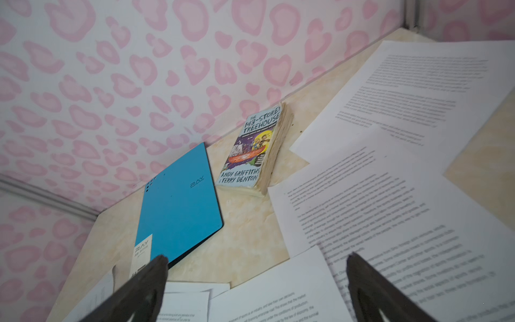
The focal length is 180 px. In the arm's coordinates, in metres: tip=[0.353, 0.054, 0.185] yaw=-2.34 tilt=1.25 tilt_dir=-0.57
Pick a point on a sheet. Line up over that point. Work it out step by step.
Sheet: pixel (430, 91)
Where the gripper would land: (335, 300)
Error right in the picture ≈ 0.213 m
Error up in the picture ≈ 0.231 m
Picture right, in the arm's axes = (cos(yaw), sin(yaw)) = (cos(-2.34), sin(-2.34)) = (-0.696, -0.718)
Picture up, in the arm's axes = (-sin(yaw), cos(yaw)) = (0.718, -0.696)
Move = error right · picture right + error up · picture up = 0.213 · (-0.696, -0.718) + 0.231 · (0.718, -0.696) = (0.018, -0.314) m
Target = tip + move = (0.353, 0.054) + (0.018, -0.314) = (0.371, -0.260) m
Length of the move = √(0.018² + (-0.314)²) = 0.315 m
Already lined up (within 0.02 m)? 0.315 ≥ 0.02, so no
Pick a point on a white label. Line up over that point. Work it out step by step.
White label: pixel (142, 248)
Where the gripper would land: (335, 300)
Error right in the picture ≈ -0.396 m
Error up in the picture ≈ 0.114 m
Picture right, in the arm's axes = (cos(yaw), sin(yaw)) = (cos(-2.34), sin(-2.34)) = (-0.696, -0.718)
Picture up, in the arm's axes = (-sin(yaw), cos(yaw)) = (0.718, -0.696)
Move = error right · picture right + error up · picture up = -0.396 · (-0.696, -0.718) + 0.114 · (0.718, -0.696) = (0.357, 0.205) m
Target = tip + move = (0.353, 0.054) + (0.357, 0.205) = (0.710, 0.259) m
Length of the move = √(0.357² + 0.205²) = 0.412 m
Already lined up (within 0.02 m)? 0.412 ≥ 0.02, so no
